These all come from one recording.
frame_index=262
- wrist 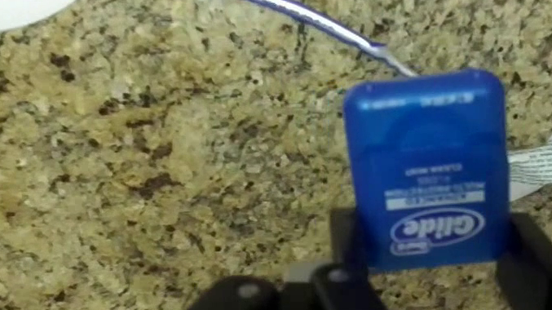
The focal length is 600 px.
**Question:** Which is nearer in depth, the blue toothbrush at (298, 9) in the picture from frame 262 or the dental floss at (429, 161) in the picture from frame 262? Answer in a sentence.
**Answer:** It looks like the dental floss is nearer.

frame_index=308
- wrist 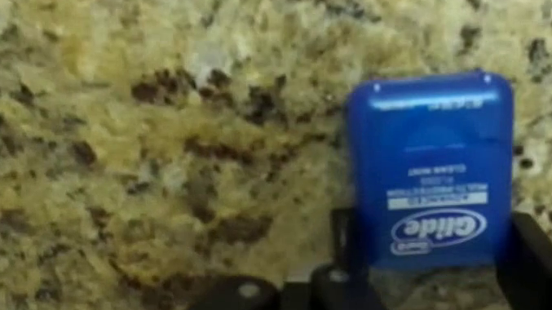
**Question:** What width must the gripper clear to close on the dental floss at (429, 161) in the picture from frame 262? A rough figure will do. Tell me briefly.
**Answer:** 4 cm

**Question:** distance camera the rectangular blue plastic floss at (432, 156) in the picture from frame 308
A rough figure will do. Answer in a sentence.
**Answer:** It's about 15 cm away.

